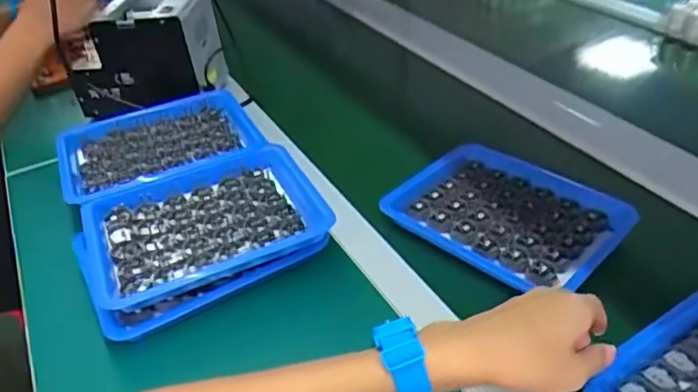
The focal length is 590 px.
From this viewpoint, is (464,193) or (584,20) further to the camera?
(584,20)

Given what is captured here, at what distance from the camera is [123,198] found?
59.4cm

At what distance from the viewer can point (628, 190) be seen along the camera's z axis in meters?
1.363

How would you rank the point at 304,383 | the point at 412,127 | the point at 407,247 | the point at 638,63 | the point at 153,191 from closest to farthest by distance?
1. the point at 304,383
2. the point at 153,191
3. the point at 407,247
4. the point at 412,127
5. the point at 638,63

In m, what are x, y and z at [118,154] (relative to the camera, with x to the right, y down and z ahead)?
(-0.259, -0.046, 0.663)

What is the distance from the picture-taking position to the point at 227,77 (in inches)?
32.77

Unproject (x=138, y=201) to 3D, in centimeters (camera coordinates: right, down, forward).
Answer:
(-21.4, 0.5, 60.0)

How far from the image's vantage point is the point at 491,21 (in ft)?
4.559

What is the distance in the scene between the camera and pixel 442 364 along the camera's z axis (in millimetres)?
349

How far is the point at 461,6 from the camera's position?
1.424 m

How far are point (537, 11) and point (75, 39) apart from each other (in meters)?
0.959

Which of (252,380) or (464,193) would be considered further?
(464,193)

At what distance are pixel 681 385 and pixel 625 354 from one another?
0.042 m

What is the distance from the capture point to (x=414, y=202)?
63.3cm

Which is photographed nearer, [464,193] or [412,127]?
[464,193]

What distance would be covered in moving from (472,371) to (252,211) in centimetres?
29.7

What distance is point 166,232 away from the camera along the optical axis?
568 millimetres

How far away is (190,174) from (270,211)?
11.3 centimetres

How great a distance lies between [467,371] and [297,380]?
101 millimetres

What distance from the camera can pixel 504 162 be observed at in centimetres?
67.9

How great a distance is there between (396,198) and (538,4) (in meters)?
0.885

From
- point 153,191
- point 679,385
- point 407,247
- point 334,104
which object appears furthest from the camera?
point 334,104

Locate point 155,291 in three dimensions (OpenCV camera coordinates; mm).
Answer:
(-161, 80, 490)
